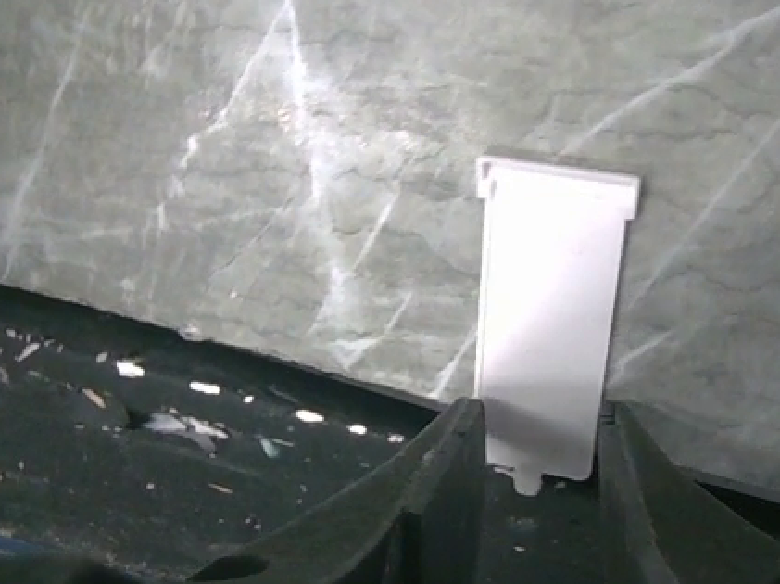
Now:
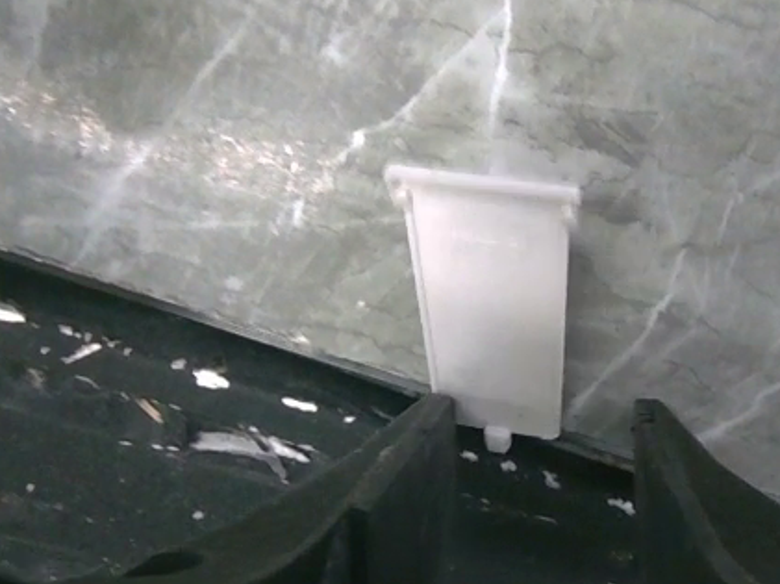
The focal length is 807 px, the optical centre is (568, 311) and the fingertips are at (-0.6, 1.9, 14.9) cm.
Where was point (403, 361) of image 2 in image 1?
[282, 344]
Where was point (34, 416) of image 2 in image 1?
[8, 406]
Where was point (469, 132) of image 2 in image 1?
[285, 127]
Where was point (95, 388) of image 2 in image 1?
[45, 381]
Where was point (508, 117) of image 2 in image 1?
[315, 108]
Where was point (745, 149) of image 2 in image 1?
[549, 111]
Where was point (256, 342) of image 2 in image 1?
[164, 334]
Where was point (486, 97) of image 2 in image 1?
[290, 91]
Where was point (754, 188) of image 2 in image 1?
[567, 149]
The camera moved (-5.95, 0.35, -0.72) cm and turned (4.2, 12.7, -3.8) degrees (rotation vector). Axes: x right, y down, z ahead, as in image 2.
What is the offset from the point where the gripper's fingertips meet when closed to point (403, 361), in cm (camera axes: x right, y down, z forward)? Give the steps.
In image 1: (282, 344)
Lens distortion: small
Without the rotation = (282, 344) rotated by (-4.2, -12.7, 3.8) degrees = (53, 383)
Shift in x = 53 - 403 = -350 px
Pixels from centre = 53 - 568 = -515 px
Depth = (focal length · move right - pixels from centre · move ahead) / shift = (807 · (-5.95) - (-515) · (-0.72)) / (-350) = (-4801.65 - 370.8) / (-350) = -5172.45 / (-350) = 14.8 cm
Right of the camera = (x - centre x) · depth / focal length = (403 - 568) · 14.8 / 807 = -3.0 cm
Down from the camera = (y - centre y) · depth / focal length = (361 - 311) · 14.8 / 807 = 0.9 cm
Offset = (right, down, depth) - fingertips = (-3.0, 0.9, 14.8) - (-0.6, 1.9, 14.9) = (-2.4, -1.0, -0.1) cm
Between the fingers? maybe
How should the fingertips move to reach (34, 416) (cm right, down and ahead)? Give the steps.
In image 1: (8, 406)
Lens distortion: small
Without the rotation = (8, 406) rotated by (-4.2, -12.7, 3.8) degrees = (-330, 441)
Shift in x = -330 - 34 = -364 px
Pixels from centre = -330 - 568 = -898 px
Depth = (focal length · move right - pixels from centre · move ahead) / shift = (807 · (-5.95) - (-898) · (-0.72)) / (-364) = (-4801.65 - 646.56) / (-364) = -5448.21 / (-364) = 15.0 cm
Right of the camera ≈ -10.1 cm
Down from the camera ≈ 2.0 cm
Offset = (right, down, depth) - fingertips = (-10.1, 2.0, 15.0) - (-0.6, 1.9, 14.9) = (-9.5, 0.1, 0.1) cm
Between the fingers? no
